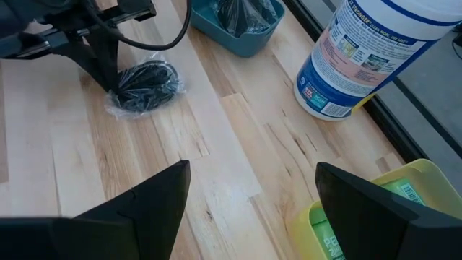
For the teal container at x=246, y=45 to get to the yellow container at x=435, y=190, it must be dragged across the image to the right.
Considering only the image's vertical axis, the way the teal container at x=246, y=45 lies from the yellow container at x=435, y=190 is up.
